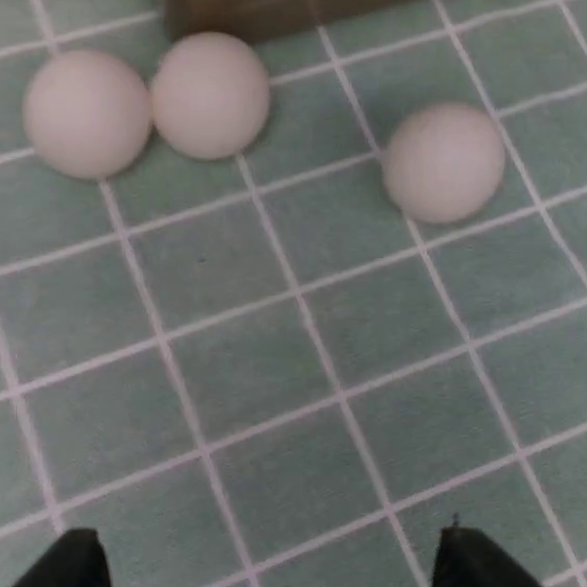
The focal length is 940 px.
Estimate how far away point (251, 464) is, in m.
0.291
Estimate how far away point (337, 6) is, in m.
0.333
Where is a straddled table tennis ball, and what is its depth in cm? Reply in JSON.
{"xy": [85, 106], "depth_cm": 29.0}
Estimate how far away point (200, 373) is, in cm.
29.9
